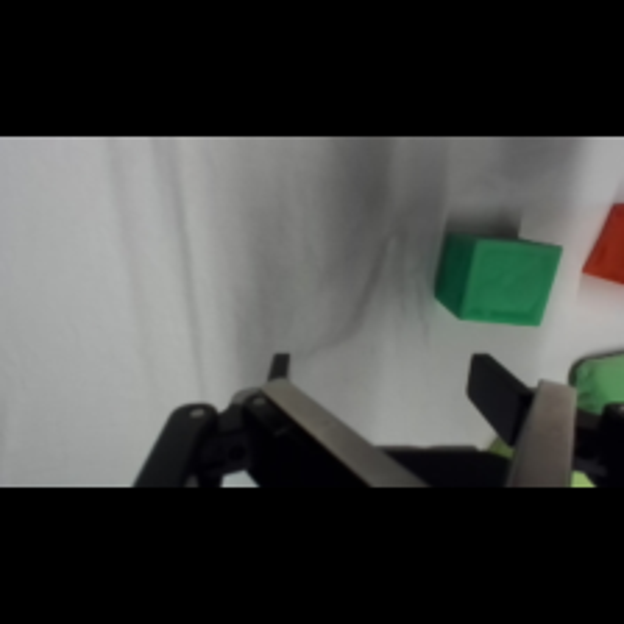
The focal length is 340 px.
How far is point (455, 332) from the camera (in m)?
0.284
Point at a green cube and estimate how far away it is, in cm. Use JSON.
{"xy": [500, 277], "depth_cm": 22.0}
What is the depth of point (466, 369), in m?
0.294
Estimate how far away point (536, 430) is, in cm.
8.5
